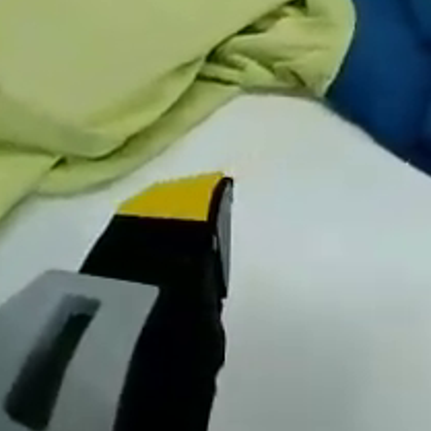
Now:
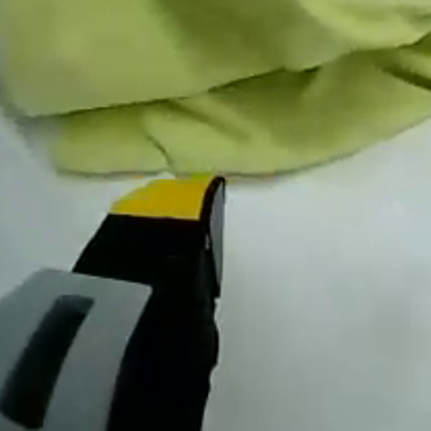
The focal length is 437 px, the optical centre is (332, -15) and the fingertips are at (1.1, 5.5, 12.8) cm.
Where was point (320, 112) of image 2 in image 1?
[132, 121]
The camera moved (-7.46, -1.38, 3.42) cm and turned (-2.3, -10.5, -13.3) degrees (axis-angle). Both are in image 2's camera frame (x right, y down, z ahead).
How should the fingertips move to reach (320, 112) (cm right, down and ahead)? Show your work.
Same point in image 1: (132, 121)
Lens distortion: too large to triangulate
Estimated depth ≈ 17.8 cm
Right of the camera = (x - centre x) * depth / focal length = (320 - 332) * 17.8 / 437 = -0.5 cm
Down from the camera = (y - centre y) * depth / focal length = (112 - (-15)) * 17.8 / 437 = 5.2 cm
Offset = (right, down, depth) - fingertips = (-0.5, 5.2, 17.8) - (1.1, 5.5, 12.8) = (-1.6, -0.3, 5.0) cm
If I closed now, would that point be between the fingertips? no
